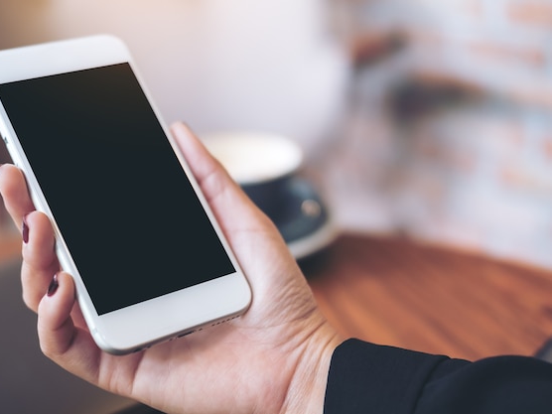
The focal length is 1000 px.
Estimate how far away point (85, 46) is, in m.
0.50
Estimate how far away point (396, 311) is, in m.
0.56
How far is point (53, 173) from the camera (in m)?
0.46
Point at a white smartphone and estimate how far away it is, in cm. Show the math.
Location: (112, 193)
Edges: (32, 47), (193, 330)
Span in pixels = √((193 - 32)² + (330 - 47)²) = 326 px
True span ≈ 15.3 cm
Distance = focal length × true span / span in pixels = 1000 × 15.3 / 326 = 46.9 cm
